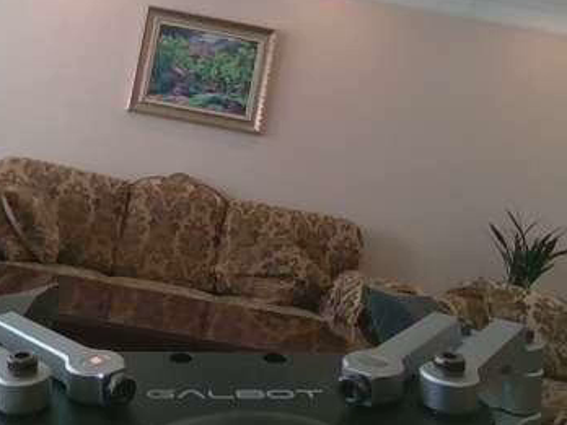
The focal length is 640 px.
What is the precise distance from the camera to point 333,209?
3.845 meters

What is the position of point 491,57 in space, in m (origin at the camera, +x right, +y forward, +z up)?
(1.255, 4.058, 0.953)

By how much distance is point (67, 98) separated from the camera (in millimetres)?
3572

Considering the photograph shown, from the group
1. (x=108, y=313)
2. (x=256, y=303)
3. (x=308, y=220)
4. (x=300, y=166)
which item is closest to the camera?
(x=108, y=313)

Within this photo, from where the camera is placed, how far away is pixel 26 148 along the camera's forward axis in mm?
3527

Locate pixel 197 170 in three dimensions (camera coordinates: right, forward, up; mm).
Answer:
(-502, 3712, 248)

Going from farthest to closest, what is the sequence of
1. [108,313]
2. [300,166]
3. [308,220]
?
[300,166]
[308,220]
[108,313]

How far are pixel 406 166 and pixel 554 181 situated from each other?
0.902 m

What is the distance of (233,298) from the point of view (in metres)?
3.205

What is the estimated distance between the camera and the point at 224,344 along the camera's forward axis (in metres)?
1.627

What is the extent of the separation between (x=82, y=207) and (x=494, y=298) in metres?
1.991

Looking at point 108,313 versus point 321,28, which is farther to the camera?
point 321,28

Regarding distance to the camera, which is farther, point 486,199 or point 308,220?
point 486,199

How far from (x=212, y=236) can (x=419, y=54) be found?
170.7cm

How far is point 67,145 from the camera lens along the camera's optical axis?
3.571m

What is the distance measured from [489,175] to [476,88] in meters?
0.527

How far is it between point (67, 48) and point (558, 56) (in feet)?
9.820

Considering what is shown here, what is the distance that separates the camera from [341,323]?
3016mm

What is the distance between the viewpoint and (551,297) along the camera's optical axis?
105.37 inches

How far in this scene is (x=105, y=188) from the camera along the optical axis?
3349mm

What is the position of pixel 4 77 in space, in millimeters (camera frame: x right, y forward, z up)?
(-1632, 3502, 788)

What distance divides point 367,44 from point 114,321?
280.9cm

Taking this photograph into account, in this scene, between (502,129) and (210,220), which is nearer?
(210,220)
